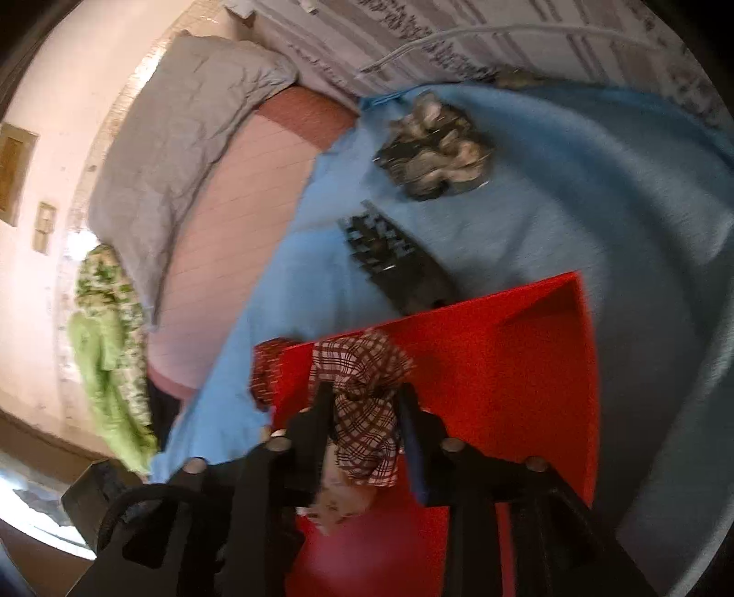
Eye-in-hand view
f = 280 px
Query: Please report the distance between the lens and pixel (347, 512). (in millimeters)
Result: 138 mm
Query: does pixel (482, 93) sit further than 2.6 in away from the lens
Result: yes
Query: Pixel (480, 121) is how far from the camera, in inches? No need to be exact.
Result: 7 in
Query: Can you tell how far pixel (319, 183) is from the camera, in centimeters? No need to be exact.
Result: 43 cm
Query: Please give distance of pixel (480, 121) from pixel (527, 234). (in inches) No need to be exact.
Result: 5 in
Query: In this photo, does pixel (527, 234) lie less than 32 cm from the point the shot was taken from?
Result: yes
